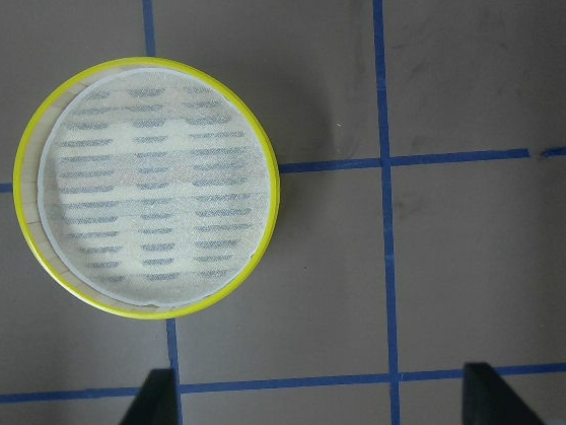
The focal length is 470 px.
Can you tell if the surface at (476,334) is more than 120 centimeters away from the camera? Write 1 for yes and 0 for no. 0
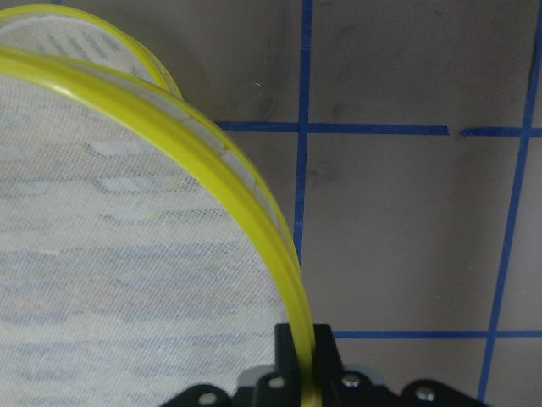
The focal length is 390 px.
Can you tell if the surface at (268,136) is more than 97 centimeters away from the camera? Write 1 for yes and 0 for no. 0
